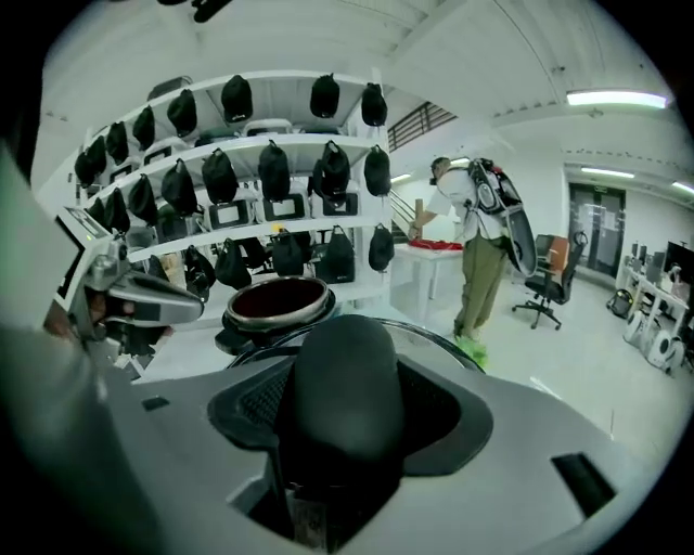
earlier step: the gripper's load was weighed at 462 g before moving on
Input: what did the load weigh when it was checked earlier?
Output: it weighed 462 g.
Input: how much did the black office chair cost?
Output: i can't tell the price from a photo.
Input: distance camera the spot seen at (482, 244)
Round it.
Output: 87 centimeters.
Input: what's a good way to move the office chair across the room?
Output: roll it on its casters
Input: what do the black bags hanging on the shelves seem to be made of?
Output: fabric, maybe nylon
